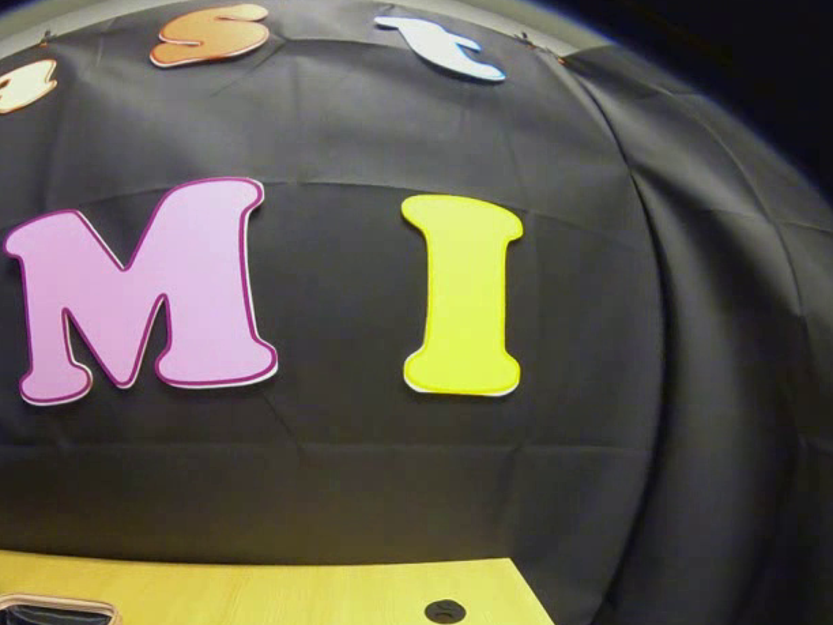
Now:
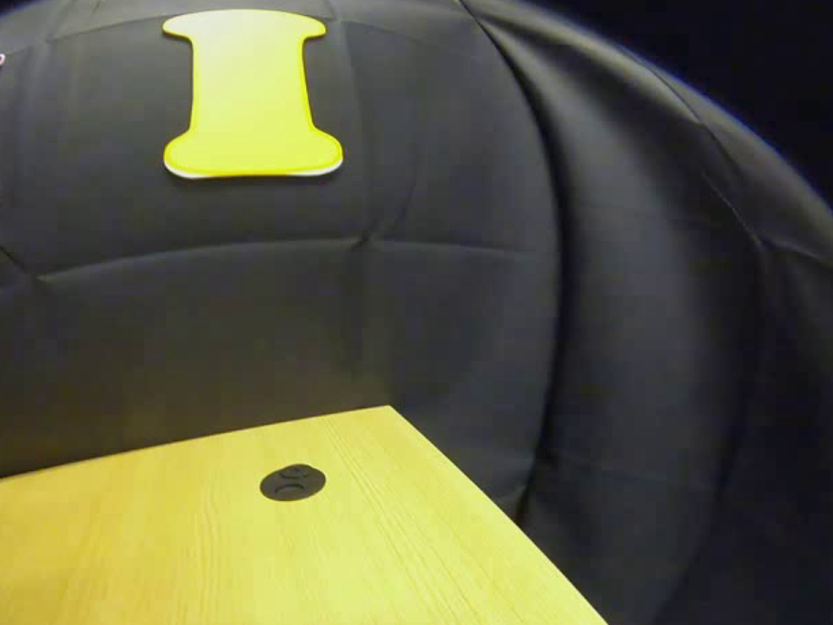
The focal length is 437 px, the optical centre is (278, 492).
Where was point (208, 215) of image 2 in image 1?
[425, 422]
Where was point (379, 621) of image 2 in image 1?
out of view
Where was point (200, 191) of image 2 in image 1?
[423, 400]
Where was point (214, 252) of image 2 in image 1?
[423, 447]
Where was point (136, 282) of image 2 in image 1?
[368, 460]
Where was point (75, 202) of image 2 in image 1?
[335, 391]
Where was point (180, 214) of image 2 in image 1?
[407, 417]
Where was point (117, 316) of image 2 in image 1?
[349, 480]
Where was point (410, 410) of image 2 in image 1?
[523, 564]
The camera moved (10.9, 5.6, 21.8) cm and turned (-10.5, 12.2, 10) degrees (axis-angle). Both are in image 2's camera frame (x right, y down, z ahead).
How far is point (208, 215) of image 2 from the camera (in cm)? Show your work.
Same point in image 1: (425, 422)
Lens distortion: too large to triangulate
Depth ≈ 31.5 cm
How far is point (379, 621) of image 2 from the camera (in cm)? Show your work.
Same point in image 1: out of view, so can't triangulate
Depth ≈ 22.0 cm
